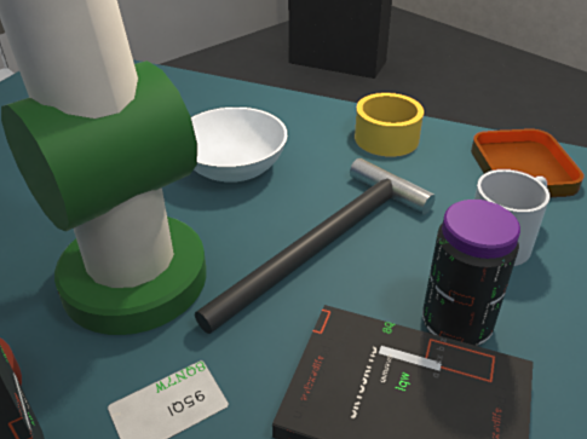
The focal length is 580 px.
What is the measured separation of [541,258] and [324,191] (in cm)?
26.2

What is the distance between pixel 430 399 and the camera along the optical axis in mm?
477

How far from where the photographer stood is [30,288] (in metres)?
0.603

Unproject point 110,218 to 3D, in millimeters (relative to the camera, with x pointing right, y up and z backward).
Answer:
(-155, 1, -501)

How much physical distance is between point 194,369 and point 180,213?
223 millimetres

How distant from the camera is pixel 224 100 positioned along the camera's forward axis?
0.903 metres

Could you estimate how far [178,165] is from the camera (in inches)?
19.68

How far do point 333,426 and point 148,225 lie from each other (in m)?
0.233

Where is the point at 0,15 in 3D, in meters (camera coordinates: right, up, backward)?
(-0.209, 0.146, -0.418)

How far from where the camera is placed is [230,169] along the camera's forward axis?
2.248 feet

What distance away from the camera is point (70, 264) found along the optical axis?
0.579 metres

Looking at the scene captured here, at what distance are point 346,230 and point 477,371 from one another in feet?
0.714

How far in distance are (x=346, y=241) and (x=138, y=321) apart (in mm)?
239

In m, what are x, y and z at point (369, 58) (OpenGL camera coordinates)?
(0.361, 0.764, -2.726)

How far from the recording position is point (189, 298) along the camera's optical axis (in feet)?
1.869

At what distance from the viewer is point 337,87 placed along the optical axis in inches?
106.83

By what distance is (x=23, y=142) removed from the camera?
1.495ft
